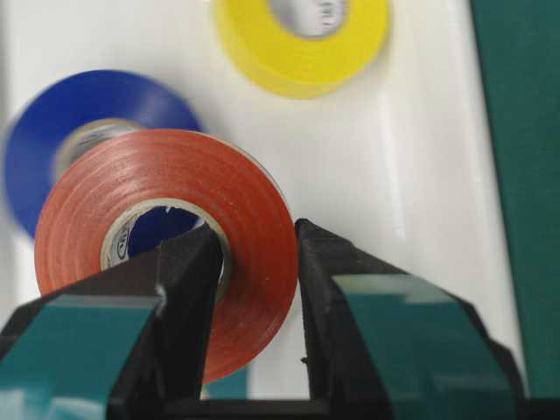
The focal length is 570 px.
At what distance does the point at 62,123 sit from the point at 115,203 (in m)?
0.088

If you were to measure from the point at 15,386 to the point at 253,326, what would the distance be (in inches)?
2.82

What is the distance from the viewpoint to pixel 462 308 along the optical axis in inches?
3.43

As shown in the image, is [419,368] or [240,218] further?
[240,218]

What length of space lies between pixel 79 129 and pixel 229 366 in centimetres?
11.3

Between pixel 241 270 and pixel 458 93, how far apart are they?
14.9cm

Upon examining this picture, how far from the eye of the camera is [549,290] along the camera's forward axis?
277 millimetres

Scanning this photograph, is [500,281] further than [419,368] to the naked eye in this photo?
Yes

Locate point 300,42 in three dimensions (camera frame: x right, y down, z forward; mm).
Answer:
(10, -74, 237)

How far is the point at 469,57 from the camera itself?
241mm

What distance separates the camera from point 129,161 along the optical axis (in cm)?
13.4

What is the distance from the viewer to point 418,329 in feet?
0.268

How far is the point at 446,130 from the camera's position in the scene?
246 millimetres

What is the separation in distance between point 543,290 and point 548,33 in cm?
13.5

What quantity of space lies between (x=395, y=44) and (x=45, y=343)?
227mm

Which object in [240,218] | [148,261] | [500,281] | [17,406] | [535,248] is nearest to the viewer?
[17,406]

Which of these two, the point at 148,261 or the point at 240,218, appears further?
the point at 240,218

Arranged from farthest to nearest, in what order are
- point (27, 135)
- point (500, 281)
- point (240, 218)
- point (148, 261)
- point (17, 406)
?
point (500, 281), point (27, 135), point (240, 218), point (148, 261), point (17, 406)

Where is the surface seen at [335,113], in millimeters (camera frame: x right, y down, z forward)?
(27, -48, 259)

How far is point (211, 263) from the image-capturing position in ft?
0.416

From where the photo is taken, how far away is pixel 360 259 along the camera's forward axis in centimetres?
11.5

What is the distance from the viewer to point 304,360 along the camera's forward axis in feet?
0.714

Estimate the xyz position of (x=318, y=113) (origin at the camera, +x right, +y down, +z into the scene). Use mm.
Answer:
(19, -47, 256)
